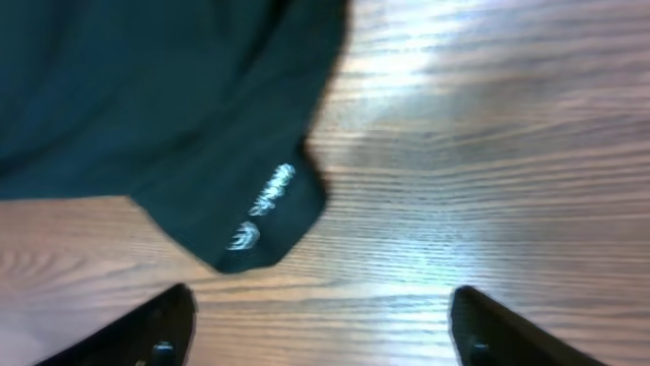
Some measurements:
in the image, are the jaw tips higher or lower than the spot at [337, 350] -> Higher
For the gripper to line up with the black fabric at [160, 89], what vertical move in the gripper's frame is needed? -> Up: 3.8 cm
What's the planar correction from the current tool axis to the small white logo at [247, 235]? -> Left: 5.1 cm; down: 5.2 cm
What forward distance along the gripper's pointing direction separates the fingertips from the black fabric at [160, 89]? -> Approximately 14.0 cm
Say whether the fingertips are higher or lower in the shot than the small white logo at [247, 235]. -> Lower
